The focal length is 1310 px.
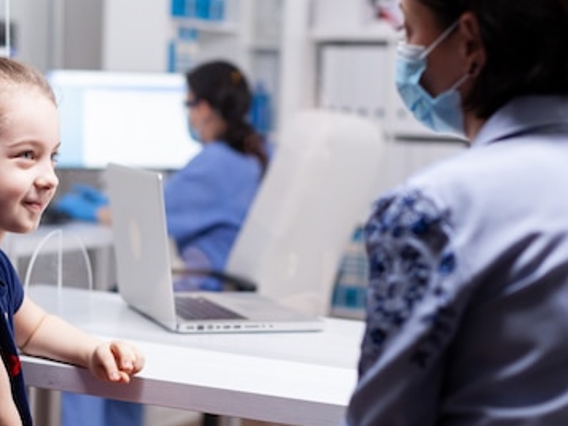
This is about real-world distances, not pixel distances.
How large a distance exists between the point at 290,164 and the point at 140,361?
1761mm

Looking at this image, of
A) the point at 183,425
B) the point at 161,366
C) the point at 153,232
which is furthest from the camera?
the point at 183,425

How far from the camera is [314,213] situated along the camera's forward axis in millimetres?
3324

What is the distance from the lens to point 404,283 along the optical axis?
41.0 inches

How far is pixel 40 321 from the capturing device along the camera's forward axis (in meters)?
1.74

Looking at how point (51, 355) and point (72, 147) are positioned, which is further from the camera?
point (72, 147)

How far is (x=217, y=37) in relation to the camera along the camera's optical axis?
4918mm

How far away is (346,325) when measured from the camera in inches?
85.0

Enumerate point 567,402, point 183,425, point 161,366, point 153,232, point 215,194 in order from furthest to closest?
point 183,425, point 215,194, point 153,232, point 161,366, point 567,402

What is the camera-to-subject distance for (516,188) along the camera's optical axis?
1.04m

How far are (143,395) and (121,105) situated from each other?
2.36 m

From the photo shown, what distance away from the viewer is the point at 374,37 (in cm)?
478

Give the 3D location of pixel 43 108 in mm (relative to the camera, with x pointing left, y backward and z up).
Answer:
(283, -1534, 123)

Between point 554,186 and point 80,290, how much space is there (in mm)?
1393

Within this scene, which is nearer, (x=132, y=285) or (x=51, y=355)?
(x=51, y=355)

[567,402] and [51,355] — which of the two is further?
[51,355]

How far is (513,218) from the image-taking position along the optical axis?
1.02 m

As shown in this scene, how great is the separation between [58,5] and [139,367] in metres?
3.08

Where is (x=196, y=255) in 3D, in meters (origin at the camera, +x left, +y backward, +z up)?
(0.24, -3.64, -0.12)

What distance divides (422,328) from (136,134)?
2.99 meters

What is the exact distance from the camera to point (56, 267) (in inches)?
89.1

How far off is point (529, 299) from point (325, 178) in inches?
90.7

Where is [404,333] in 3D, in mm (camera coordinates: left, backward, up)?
(-95, -1034, -95)
